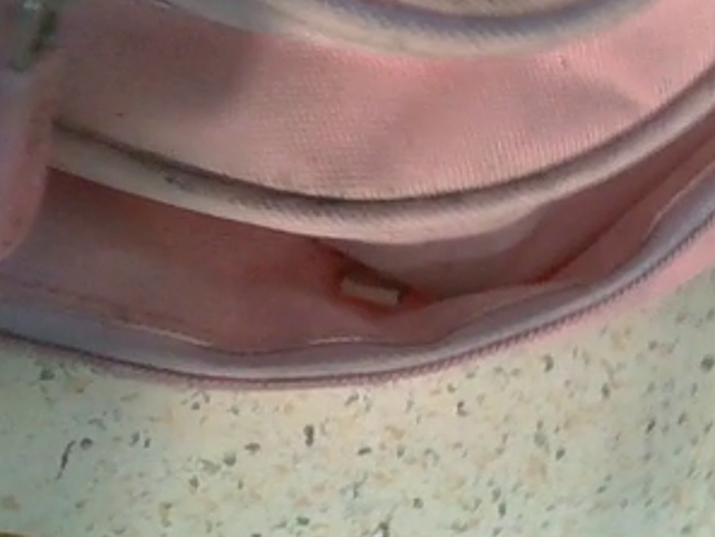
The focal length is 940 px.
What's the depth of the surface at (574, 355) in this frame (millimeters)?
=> 221 millimetres.
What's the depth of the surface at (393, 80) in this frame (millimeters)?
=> 127 millimetres.
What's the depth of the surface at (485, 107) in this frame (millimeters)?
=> 131 millimetres.
